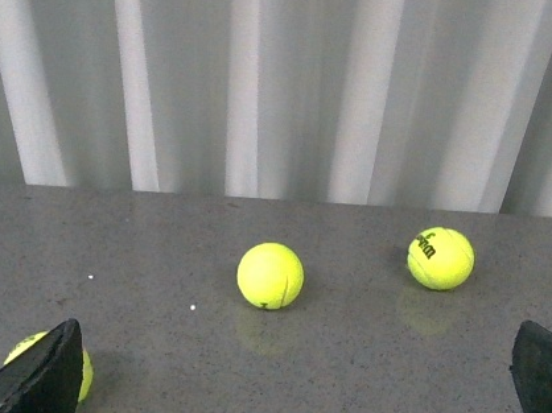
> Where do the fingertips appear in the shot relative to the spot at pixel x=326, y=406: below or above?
above
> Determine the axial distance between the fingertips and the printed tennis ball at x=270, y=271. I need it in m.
0.349m
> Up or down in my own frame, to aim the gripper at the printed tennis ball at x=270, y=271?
down
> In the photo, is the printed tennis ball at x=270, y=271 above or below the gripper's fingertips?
above
